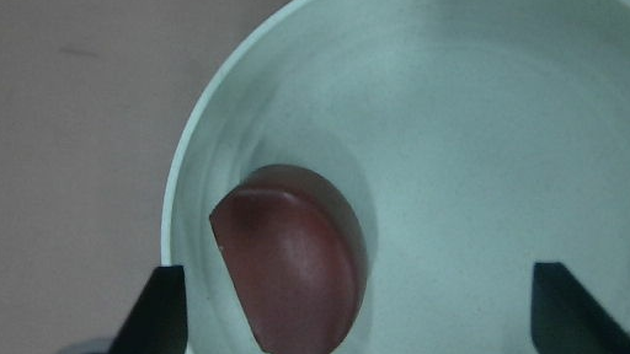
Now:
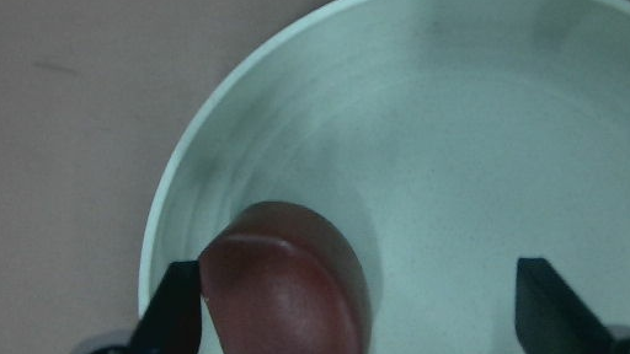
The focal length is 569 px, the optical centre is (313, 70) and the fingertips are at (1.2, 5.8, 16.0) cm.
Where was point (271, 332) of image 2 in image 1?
[277, 271]
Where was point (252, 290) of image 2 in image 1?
[261, 237]
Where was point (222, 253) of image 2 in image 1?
[233, 206]
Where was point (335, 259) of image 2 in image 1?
[334, 211]
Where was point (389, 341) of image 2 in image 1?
[385, 287]
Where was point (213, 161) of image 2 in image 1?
[223, 130]
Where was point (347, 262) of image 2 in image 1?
[345, 214]
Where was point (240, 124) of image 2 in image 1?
[246, 96]
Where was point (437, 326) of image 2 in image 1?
[428, 273]
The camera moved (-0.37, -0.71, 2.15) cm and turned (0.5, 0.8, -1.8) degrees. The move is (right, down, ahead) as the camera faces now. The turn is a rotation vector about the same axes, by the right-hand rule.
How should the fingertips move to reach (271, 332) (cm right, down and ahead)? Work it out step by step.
Same point in image 1: (277, 271)
Lens distortion: small
Corrected for the turn = (277, 271) rotated by (-0.5, -0.8, 1.8) degrees = (262, 275)
Disparity in y = 275 - 332 = -57 px
Pixels from centre = 275 - 70 = 205 px
Depth = (focal length * move down - pixels from centre * move ahead) / disparity = (569 * (-0.71) - 205 * 2.15) / (-57) = (-403.99 - 440.75) / (-57) = -844.74 / (-57) = 14.8 cm
Right of the camera = (x - centre x) * depth / focal length = (271 - 313) * 14.8 / 569 = -1.1 cm
Down from the camera = (y - centre y) * depth / focal length = (332 - 70) * 14.8 / 569 = 6.8 cm
From the fingertips = (right, down, depth) - fingertips = (-1.1, 6.8, 14.8) - (1.2, 5.8, 16.0) = (-2.3, 1.0, -1.2) cm
Between the fingers? maybe
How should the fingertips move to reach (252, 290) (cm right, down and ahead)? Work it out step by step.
Same point in image 1: (261, 237)
Lens distortion: small
Corrected for the turn = (261, 237) rotated by (-0.5, -0.8, 1.8) degrees = (248, 241)
Disparity in y = 241 - 290 = -49 px
Pixels from centre = 241 - 70 = 171 px
Depth = (focal length * move down - pixels from centre * move ahead) / disparity = (569 * (-0.71) - 171 * 2.15) / (-49) = (-403.99 - 367.65) / (-49) = -771.64 / (-49) = 15.7 cm
Right of the camera = (x - centre x) * depth / focal length = (252 - 313) * 15.7 / 569 = -1.7 cm
Down from the camera = (y - centre y) * depth / focal length = (290 - 70) * 15.7 / 569 = 6.1 cm
From the fingertips = (right, down, depth) - fingertips = (-1.7, 6.1, 15.7) - (1.2, 5.8, 16.0) = (-2.9, 0.3, -0.3) cm
Between the fingers? maybe
